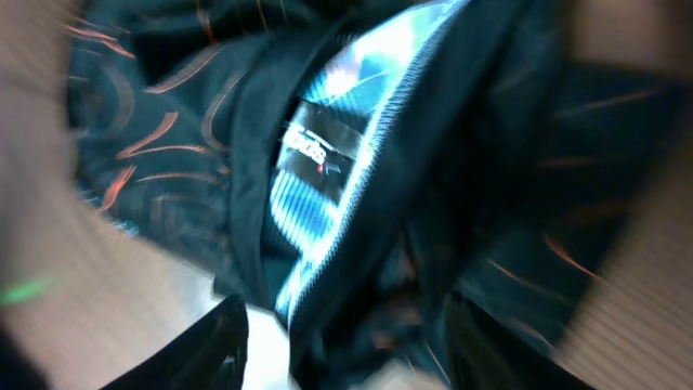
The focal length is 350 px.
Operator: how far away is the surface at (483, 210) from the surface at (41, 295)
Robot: My estimate is 29.6 cm.
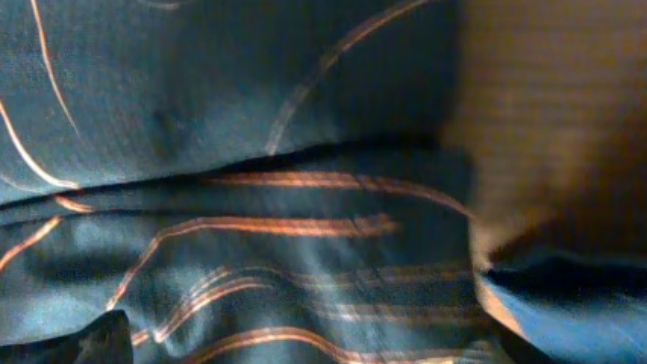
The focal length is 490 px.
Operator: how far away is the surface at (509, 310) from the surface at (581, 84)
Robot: My estimate is 5.3 cm.
